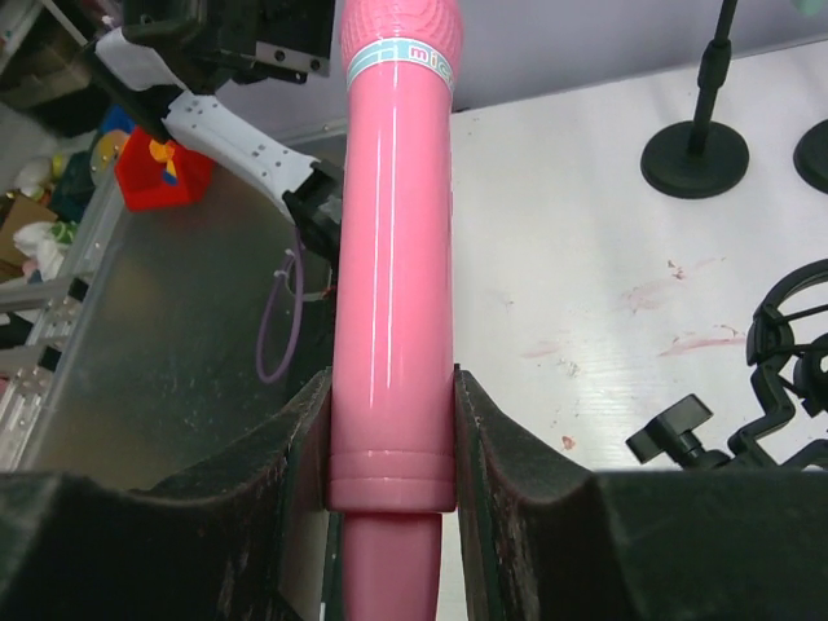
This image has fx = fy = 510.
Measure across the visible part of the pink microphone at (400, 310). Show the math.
Actual size: about 2.9 cm
Edge pixels: (338, 309), (450, 311)
Size in pixels = sqrt((450 - 338)^2 + (311 - 309)^2) = 112 px
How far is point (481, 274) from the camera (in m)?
0.590
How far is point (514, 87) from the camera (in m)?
0.741
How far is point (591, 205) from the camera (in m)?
0.593
